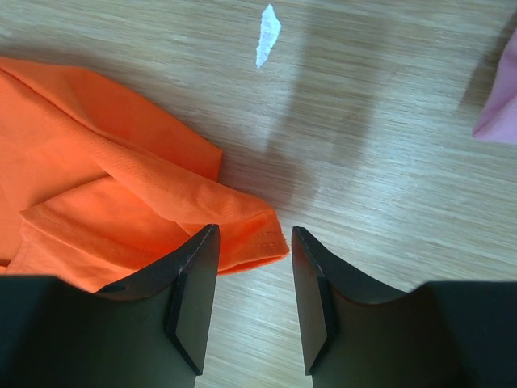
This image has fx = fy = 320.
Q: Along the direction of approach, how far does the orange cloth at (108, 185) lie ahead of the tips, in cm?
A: 6.7
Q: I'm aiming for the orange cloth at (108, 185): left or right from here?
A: left
